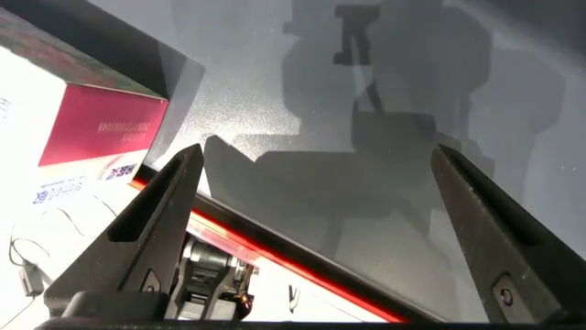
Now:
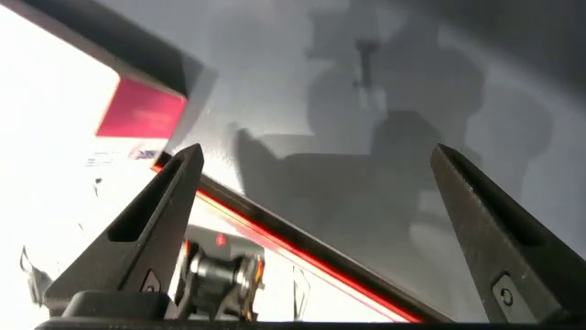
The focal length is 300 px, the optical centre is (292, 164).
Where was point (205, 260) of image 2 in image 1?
[198, 245]
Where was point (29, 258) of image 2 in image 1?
[18, 250]
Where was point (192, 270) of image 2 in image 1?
[185, 256]
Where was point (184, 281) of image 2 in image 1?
[178, 269]
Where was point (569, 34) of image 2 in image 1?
out of view
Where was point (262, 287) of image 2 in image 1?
[256, 273]
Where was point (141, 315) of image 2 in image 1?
on the gripper
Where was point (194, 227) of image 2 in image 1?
hidden
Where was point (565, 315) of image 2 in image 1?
on the gripper
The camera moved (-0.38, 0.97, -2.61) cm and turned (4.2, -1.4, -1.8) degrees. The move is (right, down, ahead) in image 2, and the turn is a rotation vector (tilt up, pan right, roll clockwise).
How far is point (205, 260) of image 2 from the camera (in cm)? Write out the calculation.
In image 1: (198, 245)
Lens distortion: small
Corrected for the turn = (198, 245) rotated by (-4.2, 1.4, 1.8) degrees = (201, 265)
Parallax in y = 265 - 260 = 5 px, too small to triangulate
Estimated depth ≈ 88.6 cm
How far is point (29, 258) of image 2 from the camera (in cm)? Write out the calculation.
In image 1: (18, 250)
Lens distortion: small
Corrected for the turn = (18, 250) rotated by (-4.2, 1.4, 1.8) degrees = (22, 264)
Parallax in x = 22 - 29 = -7 px, too small to triangulate
Estimated depth ≈ 103.1 cm
